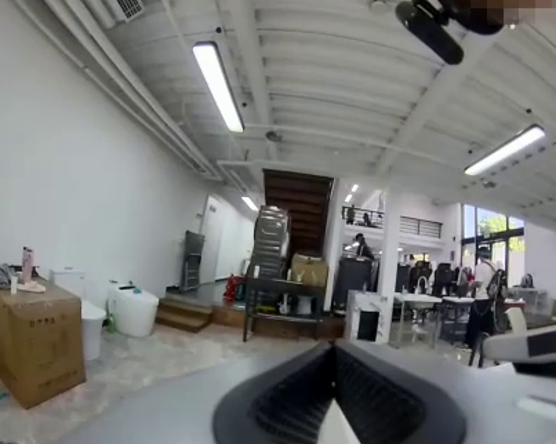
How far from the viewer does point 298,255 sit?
355.8 cm

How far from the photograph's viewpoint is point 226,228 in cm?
564.1

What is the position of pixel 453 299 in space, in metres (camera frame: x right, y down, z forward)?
(2.791, 1.248, 2.447)

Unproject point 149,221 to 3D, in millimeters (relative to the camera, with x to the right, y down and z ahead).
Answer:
(-1862, -37, 2919)

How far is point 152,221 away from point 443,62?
385.4cm

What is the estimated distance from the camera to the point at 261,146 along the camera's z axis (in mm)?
3303

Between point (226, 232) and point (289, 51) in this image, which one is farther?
point (226, 232)

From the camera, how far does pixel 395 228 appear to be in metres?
2.927

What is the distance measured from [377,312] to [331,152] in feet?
8.003

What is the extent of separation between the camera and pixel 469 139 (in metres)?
1.818

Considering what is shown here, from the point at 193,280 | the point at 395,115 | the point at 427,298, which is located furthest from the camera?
the point at 193,280

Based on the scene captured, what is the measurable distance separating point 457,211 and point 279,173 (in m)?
5.578

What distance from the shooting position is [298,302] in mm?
3192

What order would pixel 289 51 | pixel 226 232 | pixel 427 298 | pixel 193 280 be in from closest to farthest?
pixel 289 51, pixel 427 298, pixel 193 280, pixel 226 232

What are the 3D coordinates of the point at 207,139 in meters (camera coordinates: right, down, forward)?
(-1.177, -1.340, 3.377)

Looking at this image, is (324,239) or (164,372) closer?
(164,372)

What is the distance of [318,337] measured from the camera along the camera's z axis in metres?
2.726

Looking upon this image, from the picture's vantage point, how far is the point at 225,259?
574.2 centimetres

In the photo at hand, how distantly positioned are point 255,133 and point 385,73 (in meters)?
1.896

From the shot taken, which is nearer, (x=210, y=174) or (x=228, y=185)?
(x=210, y=174)

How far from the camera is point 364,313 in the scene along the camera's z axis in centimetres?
232.9

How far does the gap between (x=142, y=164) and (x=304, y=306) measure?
3.074m

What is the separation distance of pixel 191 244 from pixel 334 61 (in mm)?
3487
